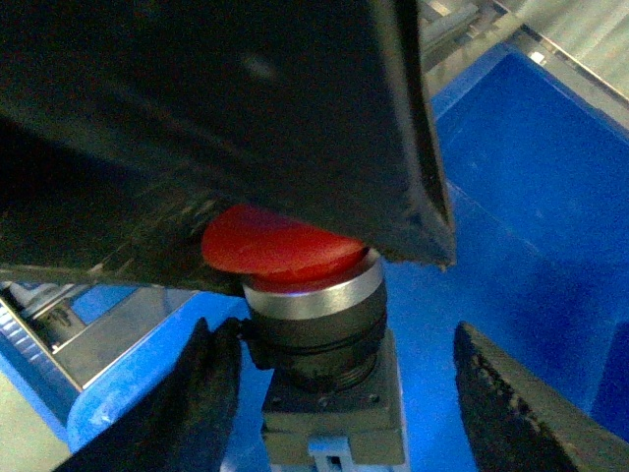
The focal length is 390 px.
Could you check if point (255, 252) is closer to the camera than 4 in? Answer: yes
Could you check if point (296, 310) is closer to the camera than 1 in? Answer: no
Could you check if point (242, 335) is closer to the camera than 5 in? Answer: yes
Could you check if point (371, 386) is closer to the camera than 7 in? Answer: yes
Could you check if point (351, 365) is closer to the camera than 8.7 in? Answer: yes
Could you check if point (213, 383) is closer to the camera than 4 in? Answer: yes
